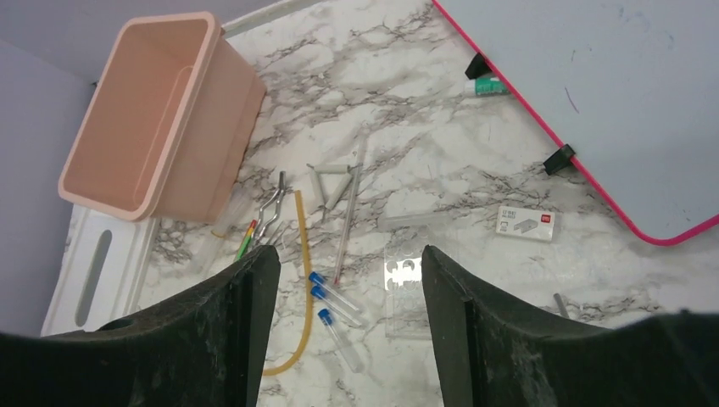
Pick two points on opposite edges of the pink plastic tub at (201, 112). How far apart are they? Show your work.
Physical size ≈ 23.5 cm
Edges: (95, 91), (247, 144)
Apparent size = sqrt((247 - 95)^2 + (144 - 91)^2) = 161 px
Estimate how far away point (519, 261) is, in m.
0.390
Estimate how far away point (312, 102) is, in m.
0.561
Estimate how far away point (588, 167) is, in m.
0.353
